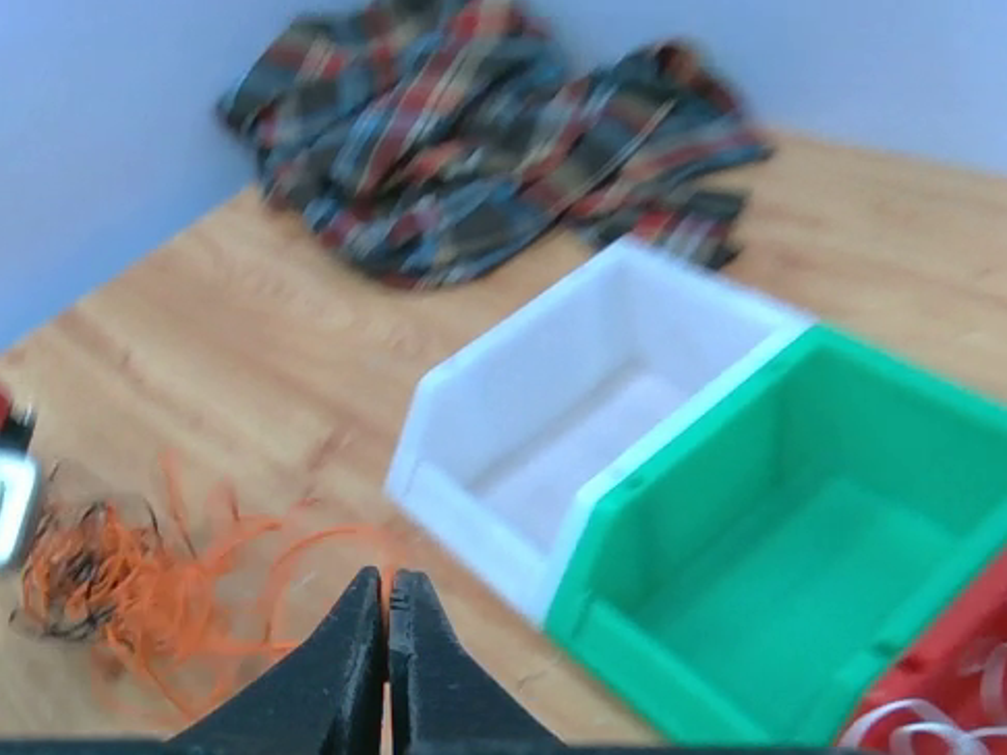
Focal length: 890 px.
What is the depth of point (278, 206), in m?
0.740
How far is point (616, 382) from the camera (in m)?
0.513
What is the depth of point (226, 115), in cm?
78.0
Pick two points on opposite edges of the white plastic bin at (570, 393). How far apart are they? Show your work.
Physical span: about 18.8 cm
Opposite edges: (443, 544), (692, 266)
Span in pixels = sqrt((692 - 443)^2 + (544 - 266)^2) = 373 px
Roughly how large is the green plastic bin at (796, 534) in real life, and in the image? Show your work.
Physical span: about 18.3 cm
Opposite edges: (636, 708), (935, 377)
Span in pixels = sqrt((935 - 636)^2 + (708 - 377)^2) = 446 px
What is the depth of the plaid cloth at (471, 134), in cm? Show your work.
Physical span: about 39.3 cm
Opposite edges: (256, 150), (742, 115)
Span in pixels = sqrt((742 - 256)^2 + (150 - 115)^2) = 487 px
Depth = focal length * physical span / span in pixels = 890 * 39.3 / 487 = 71.8 cm
